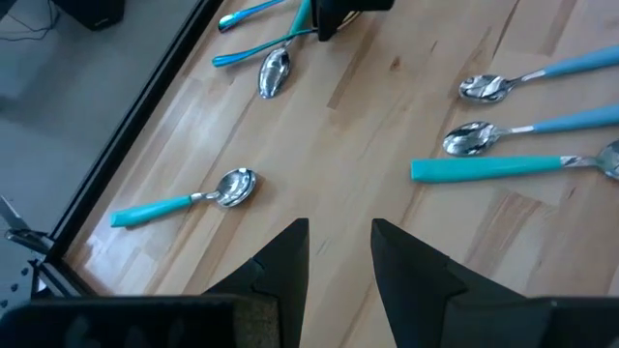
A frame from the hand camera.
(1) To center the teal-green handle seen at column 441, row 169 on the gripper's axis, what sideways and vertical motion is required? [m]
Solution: Shift 0.099 meters to the right and 0.029 meters down.
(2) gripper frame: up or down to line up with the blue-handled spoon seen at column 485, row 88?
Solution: Go up.
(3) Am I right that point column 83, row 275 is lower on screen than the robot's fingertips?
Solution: Yes.
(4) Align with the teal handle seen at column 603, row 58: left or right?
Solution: It's right for the teal handle seen at column 603, row 58.
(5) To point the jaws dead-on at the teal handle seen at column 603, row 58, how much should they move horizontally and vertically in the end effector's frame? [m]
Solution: The in-plane displacement from the gripper axis to the teal handle seen at column 603, row 58 amounts to 0.226 meters to the right and 0.060 meters up.
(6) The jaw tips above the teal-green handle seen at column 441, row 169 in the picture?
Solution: No.
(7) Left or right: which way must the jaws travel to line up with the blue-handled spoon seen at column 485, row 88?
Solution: The answer is right.
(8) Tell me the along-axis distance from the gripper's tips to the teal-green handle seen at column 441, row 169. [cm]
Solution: 15.4 centimeters along the approach axis.
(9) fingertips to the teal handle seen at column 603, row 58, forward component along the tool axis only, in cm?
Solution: Looks like 17.5 centimeters.
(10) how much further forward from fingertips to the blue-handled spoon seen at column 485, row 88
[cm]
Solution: That'd be 18.8 centimeters.
